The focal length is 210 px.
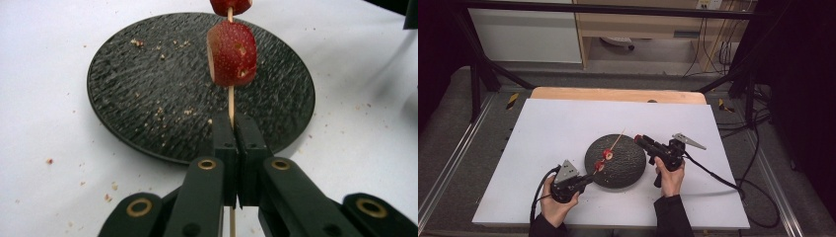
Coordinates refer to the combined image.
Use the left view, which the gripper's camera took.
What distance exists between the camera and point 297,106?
0.620 ft

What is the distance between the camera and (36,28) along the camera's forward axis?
0.254 m

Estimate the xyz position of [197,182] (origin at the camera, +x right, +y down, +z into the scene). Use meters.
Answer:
(-0.003, 0.019, 0.063)

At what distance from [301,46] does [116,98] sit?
0.244 m

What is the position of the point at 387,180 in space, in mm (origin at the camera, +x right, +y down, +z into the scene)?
(146, 50, 173)

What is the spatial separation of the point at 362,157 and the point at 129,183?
19.3 cm

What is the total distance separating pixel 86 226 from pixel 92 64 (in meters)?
0.132

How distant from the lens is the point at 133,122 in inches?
6.39

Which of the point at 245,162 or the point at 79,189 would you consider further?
the point at 79,189

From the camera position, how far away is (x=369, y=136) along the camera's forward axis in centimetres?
20.0

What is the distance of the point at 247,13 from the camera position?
332mm

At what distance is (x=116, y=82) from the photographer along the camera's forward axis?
0.189 m

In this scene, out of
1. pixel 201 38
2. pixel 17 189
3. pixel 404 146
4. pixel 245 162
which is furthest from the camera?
pixel 201 38

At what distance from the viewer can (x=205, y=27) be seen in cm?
26.1

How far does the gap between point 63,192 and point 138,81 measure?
0.346 feet

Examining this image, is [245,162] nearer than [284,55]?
Yes

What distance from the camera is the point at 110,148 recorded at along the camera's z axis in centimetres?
16.7
